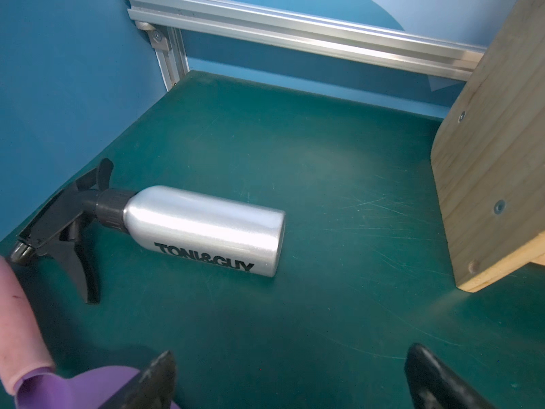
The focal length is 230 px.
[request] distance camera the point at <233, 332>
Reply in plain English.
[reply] The point at <233, 332> lies at roughly 15.2 centimetres from the camera.
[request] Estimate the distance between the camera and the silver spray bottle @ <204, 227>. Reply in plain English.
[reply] From where the picture was taken, the silver spray bottle @ <204, 227> is about 15.4 centimetres away.
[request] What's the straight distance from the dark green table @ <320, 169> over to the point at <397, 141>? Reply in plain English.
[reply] Going straight from the dark green table @ <320, 169> to the point at <397, 141> covers 12.8 centimetres.
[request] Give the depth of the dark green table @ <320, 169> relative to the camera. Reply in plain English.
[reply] From where the picture was taken, the dark green table @ <320, 169> is about 26.2 centimetres away.
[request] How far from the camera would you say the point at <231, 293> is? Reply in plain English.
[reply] Along the camera's viewing axis, the point at <231, 293> is 16.9 centimetres out.
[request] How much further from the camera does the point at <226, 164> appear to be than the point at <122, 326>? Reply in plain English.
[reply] From the camera, the point at <226, 164> is more distant than the point at <122, 326> by 10.8 centimetres.
